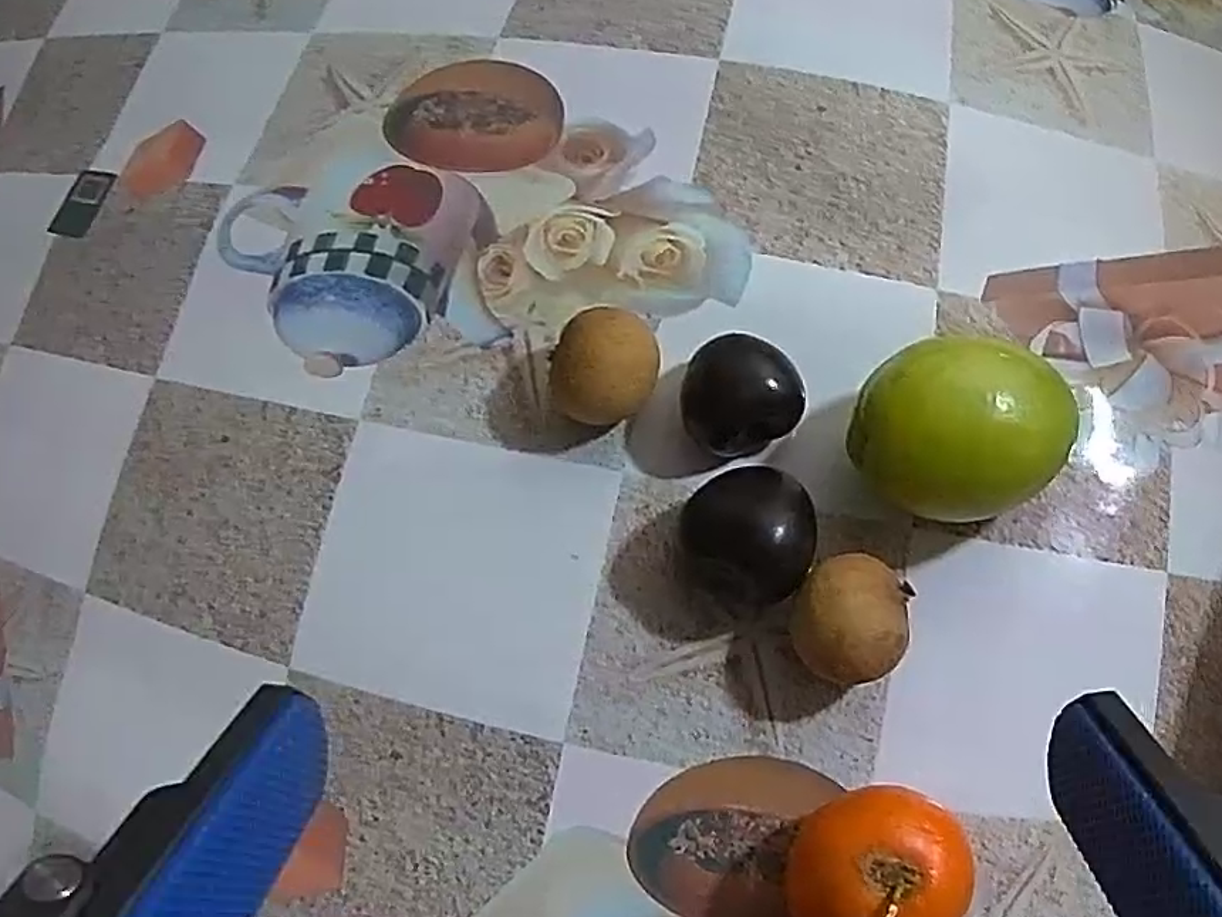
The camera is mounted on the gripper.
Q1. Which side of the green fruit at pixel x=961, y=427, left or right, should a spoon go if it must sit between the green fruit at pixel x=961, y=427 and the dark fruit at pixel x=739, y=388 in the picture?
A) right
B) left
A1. B

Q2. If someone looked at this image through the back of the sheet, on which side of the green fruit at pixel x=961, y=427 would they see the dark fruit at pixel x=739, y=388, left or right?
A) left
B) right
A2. B

